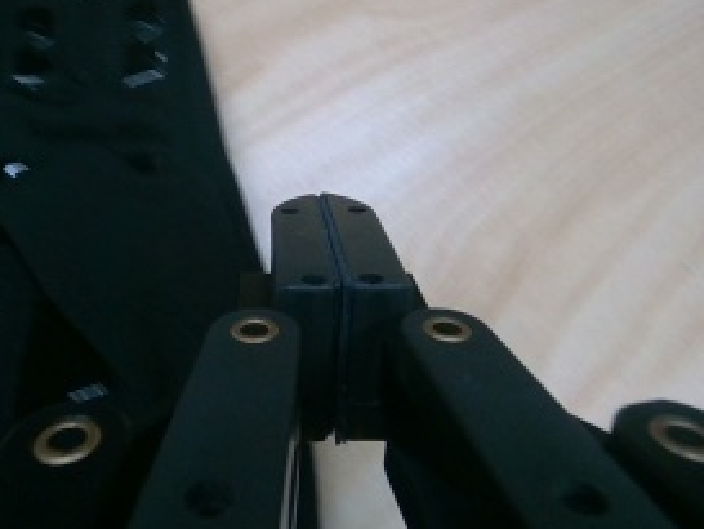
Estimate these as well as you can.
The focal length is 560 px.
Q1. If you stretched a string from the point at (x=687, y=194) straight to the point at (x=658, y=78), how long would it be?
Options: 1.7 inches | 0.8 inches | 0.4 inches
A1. 1.7 inches

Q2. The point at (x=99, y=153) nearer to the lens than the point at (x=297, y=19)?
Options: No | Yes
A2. Yes

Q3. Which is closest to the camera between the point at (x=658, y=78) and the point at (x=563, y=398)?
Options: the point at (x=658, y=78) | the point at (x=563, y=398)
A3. the point at (x=563, y=398)

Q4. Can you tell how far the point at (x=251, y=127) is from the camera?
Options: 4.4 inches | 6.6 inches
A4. 6.6 inches

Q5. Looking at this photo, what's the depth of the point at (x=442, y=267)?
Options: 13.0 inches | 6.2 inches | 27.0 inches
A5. 6.2 inches

